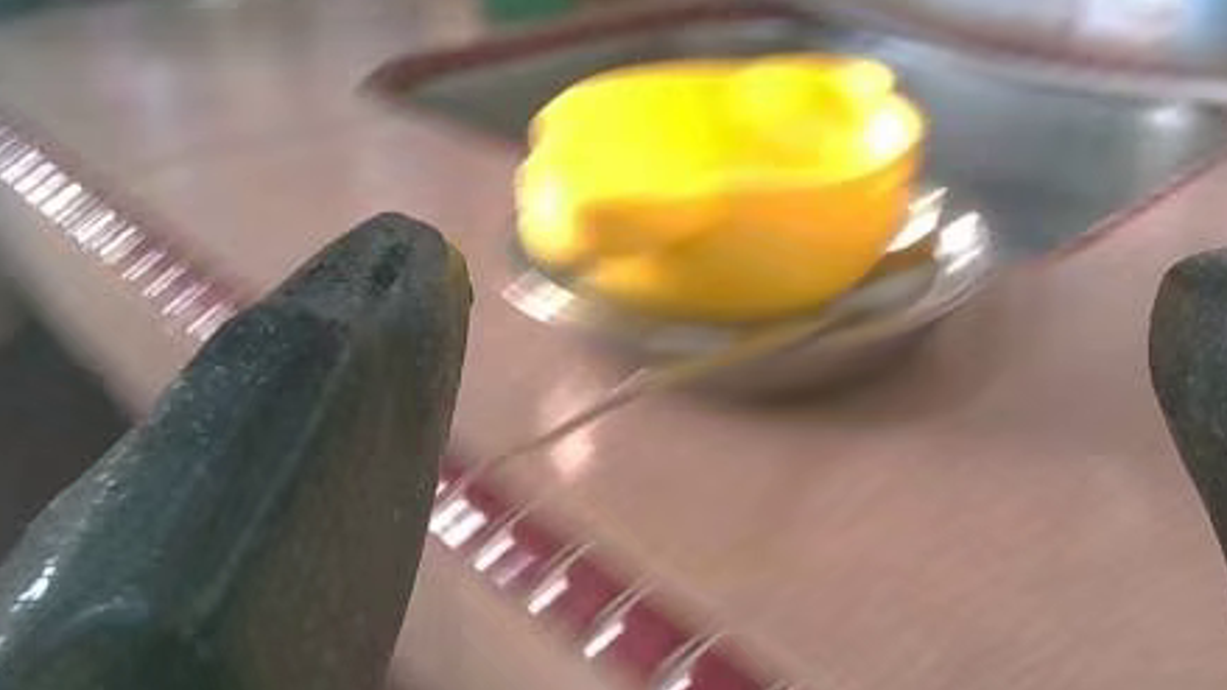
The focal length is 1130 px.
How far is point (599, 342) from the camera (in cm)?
31.7
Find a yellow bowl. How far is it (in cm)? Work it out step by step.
Position in the image: (694, 188)
Opposite edges: (518, 188), (909, 188)
Size in the image = 909 - 518 = 391 px
Physical size ~ 10.3 cm
Distance from the camera = focal length * physical size / size in the image = 1130 * 10.3 / 391 = 29.8 cm
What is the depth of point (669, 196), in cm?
27.4
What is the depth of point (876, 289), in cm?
30.0
